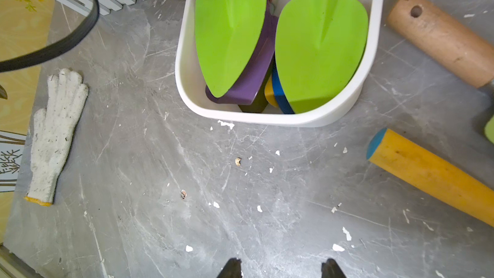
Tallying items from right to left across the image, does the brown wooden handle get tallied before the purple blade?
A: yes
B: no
A
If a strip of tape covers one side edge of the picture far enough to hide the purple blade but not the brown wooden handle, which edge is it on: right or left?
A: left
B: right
A
